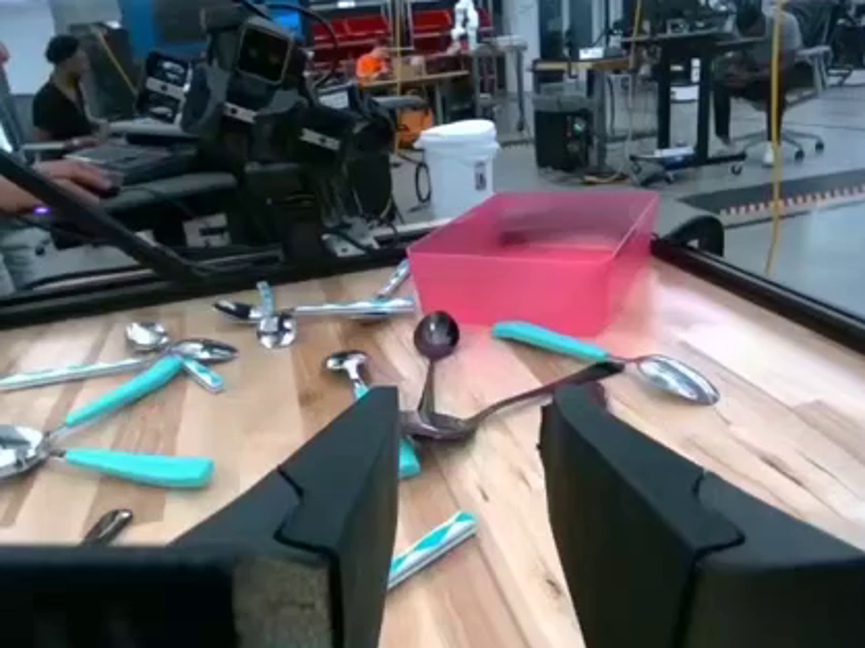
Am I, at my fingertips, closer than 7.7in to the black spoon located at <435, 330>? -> No.
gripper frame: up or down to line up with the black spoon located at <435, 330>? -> Down.
